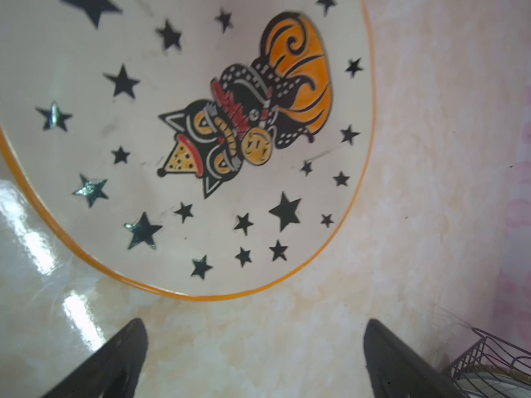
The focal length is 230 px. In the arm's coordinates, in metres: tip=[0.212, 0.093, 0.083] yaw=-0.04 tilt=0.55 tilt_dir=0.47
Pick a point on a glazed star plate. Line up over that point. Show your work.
Glazed star plate: at (147, 140)
Going straight down, the gripper lands at: (206, 270)
Gap right in the picture ≈ -0.028 m
Gap up in the picture ≈ 0.074 m
Picture right, in the arm's axes = (cos(yaw), sin(yaw)) = (cos(-0.04), sin(-0.04)) = (0.999, -0.040)
Picture up, in the arm's axes = (-sin(yaw), cos(yaw)) = (0.040, 0.999)
Move = gap right × picture right + gap up × picture up = -0.028 × (0.999, -0.040) + 0.074 × (0.040, 0.999) = (-0.025, 0.075) m
Goal = tip + move = (0.212, 0.093) + (-0.025, 0.075) = (0.187, 0.168) m
Length of the move = √((-0.025)² + 0.075²) = 0.079 m
Lined up to begin with (within 0.02 m)? 0.079 ≥ 0.02, so no
